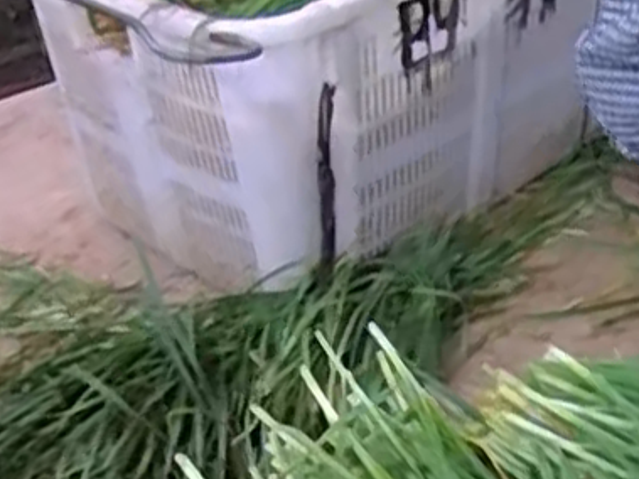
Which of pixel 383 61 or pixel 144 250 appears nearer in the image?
pixel 383 61

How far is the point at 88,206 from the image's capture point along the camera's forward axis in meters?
1.329

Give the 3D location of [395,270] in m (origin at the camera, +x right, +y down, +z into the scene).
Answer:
(0.077, 0.032, 1.064)

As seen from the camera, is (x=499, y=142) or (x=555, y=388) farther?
(x=499, y=142)

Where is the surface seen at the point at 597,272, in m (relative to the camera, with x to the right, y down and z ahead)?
(0.319, 0.038, 1.195)

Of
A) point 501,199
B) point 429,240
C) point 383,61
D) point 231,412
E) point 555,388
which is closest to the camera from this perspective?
point 555,388

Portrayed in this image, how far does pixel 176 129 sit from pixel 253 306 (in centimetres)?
19.1

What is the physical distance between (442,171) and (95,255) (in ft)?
1.347

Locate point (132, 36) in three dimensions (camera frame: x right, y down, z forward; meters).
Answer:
(-0.175, -0.190, 0.990)

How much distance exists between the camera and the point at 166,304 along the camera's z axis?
43.43 inches

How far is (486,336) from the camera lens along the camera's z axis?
1080mm

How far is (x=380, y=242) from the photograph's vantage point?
1114 mm

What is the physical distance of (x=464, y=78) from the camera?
111.3cm

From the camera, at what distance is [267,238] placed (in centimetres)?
106.5

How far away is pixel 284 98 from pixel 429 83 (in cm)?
19.0

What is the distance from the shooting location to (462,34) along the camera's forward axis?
1079 millimetres

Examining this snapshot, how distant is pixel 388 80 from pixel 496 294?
273 millimetres

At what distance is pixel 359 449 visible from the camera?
51.2 centimetres

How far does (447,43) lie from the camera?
106.9cm

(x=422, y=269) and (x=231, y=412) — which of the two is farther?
(x=422, y=269)

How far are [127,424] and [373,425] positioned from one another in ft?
1.476

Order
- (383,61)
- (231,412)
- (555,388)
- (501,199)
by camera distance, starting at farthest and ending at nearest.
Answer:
(501,199) → (383,61) → (231,412) → (555,388)

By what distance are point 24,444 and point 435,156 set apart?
1.673 feet
